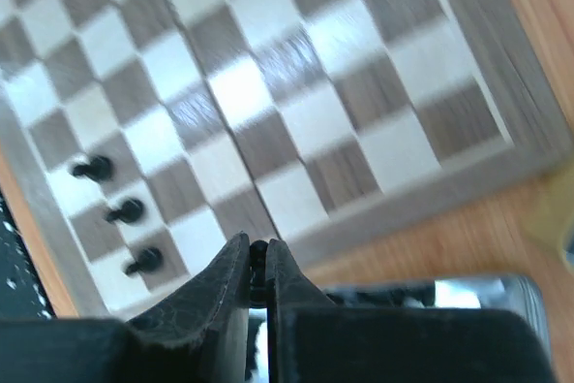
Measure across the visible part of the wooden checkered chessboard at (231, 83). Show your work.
Actual span ≈ 29.1 cm
Endpoints: (3, 150), (508, 4)
Span in the image = sqrt((508 - 3)^2 + (150 - 4)^2) = 526 px
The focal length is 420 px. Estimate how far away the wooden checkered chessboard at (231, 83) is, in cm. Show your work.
Distance from the camera = focal length * actual span / span in the image = 420 * 29.1 / 526 = 23.2 cm
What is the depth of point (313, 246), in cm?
21.7
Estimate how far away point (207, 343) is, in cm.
6.6
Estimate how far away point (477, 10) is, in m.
0.186
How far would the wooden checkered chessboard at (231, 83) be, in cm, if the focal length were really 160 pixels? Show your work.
Distance from the camera = focal length * actual span / span in the image = 160 * 29.1 / 526 = 8.9 cm
